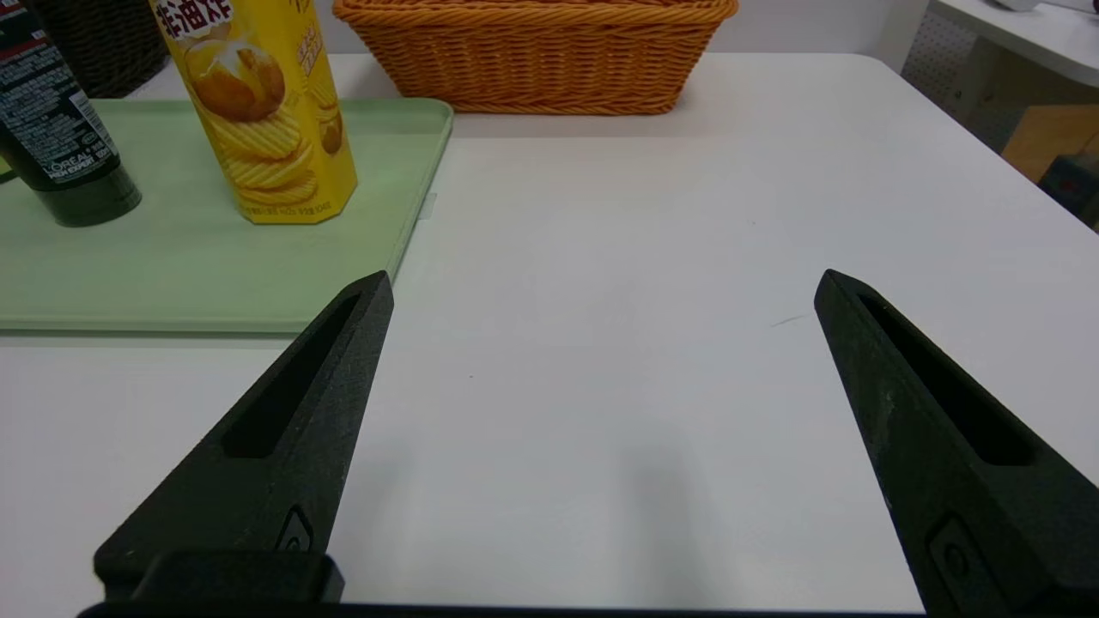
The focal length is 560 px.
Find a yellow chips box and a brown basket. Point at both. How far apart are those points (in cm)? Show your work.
Yellow chips box: at (245, 45), depth ≈ 26.7 cm
Brown basket: at (505, 57), depth ≈ 41.6 cm
Difference in the image plane ≈ 12.9 cm
Depth difference = 41.6 - 26.7 = 14.9 cm
Distance = √(difference in the image plane² + depth difference²) = √(12.9² + 14.9²) = 19.7 cm
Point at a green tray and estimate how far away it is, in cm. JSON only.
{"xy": [173, 269], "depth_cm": 30.7}
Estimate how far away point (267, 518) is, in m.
0.066
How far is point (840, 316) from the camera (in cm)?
10.9
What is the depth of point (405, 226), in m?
0.323
